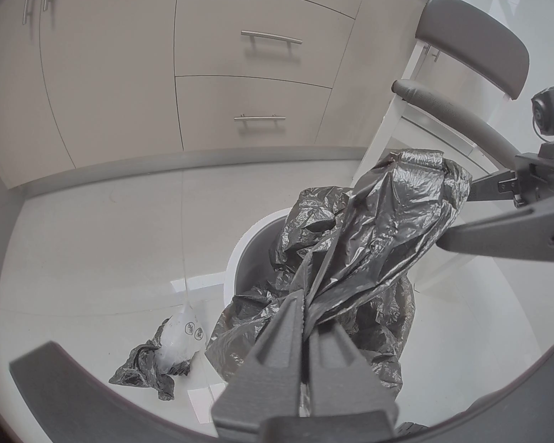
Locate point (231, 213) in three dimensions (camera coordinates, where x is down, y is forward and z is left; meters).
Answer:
(-0.022, 0.548, 0.135)

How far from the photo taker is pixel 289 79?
16.66 inches

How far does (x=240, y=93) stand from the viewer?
1.398ft

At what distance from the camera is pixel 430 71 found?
17.25 inches

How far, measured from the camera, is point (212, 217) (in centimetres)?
53.0

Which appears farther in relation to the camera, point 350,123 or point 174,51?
point 350,123

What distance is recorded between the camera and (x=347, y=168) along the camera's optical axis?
79.9 cm

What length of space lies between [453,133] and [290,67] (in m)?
0.428

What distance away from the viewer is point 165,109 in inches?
15.61

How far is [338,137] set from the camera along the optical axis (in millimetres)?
651

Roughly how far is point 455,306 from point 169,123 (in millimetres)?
1068

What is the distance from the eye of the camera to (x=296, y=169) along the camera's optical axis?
2.392ft

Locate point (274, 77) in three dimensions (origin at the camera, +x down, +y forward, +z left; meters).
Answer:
(-0.385, 0.410, 0.019)

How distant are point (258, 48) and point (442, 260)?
3.076ft

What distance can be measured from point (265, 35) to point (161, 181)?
1.770ft

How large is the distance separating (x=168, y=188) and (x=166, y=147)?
5.49 inches

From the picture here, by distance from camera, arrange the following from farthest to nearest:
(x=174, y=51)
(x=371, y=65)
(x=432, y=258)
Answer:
(x=432, y=258) > (x=371, y=65) > (x=174, y=51)

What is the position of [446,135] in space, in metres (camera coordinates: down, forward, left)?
(-0.133, 0.196, -0.267)

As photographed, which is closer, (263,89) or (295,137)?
(263,89)

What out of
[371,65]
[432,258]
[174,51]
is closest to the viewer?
[174,51]

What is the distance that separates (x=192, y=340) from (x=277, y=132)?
596 mm

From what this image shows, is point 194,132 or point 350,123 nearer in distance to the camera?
point 194,132

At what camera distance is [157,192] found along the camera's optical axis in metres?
0.551
